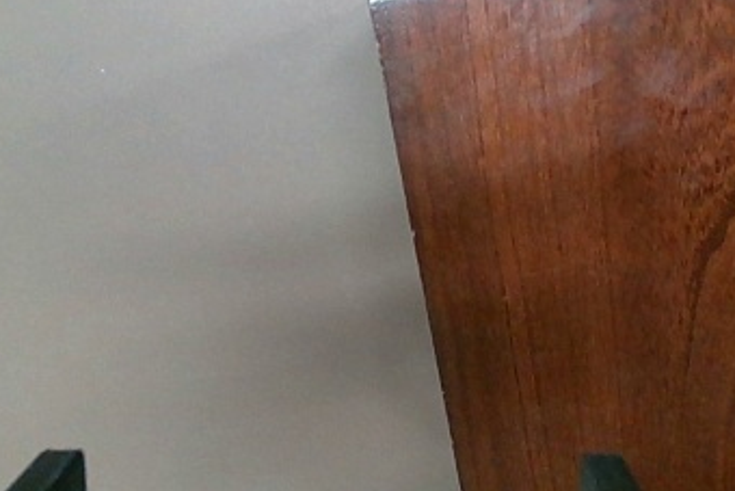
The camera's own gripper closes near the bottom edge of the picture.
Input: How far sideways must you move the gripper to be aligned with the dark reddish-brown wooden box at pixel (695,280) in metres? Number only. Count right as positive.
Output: +0.152
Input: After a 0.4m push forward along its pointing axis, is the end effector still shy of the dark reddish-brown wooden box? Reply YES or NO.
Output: NO
